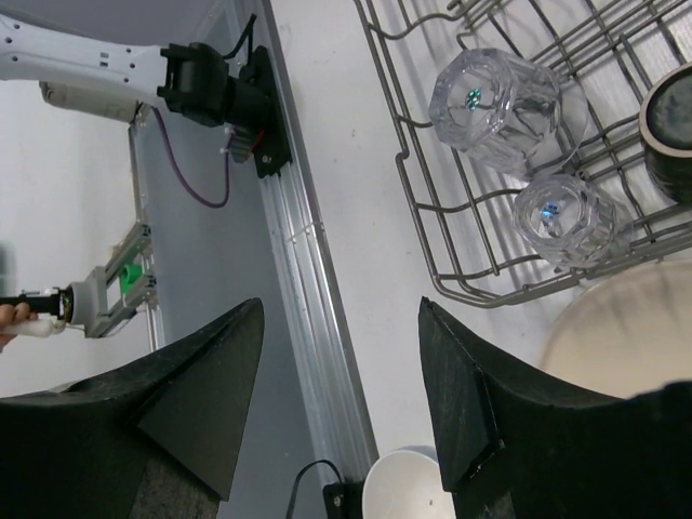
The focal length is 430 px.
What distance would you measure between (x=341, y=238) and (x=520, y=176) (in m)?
0.222

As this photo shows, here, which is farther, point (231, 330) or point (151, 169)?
point (151, 169)

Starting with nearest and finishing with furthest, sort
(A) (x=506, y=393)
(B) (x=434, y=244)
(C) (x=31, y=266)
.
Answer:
(A) (x=506, y=393), (B) (x=434, y=244), (C) (x=31, y=266)

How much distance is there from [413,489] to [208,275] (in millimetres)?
498

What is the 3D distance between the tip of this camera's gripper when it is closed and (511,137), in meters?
0.198

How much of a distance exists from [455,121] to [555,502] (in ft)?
0.896

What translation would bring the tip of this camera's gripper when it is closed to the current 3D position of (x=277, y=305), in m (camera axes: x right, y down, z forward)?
(-0.101, 0.048, 0.438)

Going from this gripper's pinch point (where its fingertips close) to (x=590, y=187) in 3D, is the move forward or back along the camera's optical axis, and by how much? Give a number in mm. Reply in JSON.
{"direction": "forward", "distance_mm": 106}

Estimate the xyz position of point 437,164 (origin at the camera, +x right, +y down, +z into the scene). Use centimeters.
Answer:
(8.1, -9.0, 41.5)

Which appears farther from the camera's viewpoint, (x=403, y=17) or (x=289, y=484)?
(x=289, y=484)

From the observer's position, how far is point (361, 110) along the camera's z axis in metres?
0.493

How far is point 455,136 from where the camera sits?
0.291 metres

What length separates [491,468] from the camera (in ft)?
0.223

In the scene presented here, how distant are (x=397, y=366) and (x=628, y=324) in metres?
0.216

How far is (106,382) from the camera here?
0.255ft

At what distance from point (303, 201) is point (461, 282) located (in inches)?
11.55

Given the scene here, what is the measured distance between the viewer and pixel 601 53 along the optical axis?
312 mm

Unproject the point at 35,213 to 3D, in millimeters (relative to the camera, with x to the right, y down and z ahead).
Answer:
(-1634, -224, 2151)

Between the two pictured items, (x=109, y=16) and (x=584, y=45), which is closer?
(x=584, y=45)

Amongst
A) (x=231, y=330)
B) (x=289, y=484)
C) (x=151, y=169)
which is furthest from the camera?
(x=151, y=169)

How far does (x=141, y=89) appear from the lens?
491 mm

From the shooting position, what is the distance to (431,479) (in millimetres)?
386

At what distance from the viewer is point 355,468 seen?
0.468 m

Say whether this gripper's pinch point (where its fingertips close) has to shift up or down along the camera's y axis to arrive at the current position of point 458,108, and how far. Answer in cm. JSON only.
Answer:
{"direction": "up", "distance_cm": 12.1}

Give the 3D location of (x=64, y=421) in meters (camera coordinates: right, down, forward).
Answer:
(-0.034, 0.019, 0.050)

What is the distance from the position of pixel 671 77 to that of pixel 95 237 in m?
2.588

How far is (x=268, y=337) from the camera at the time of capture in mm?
598
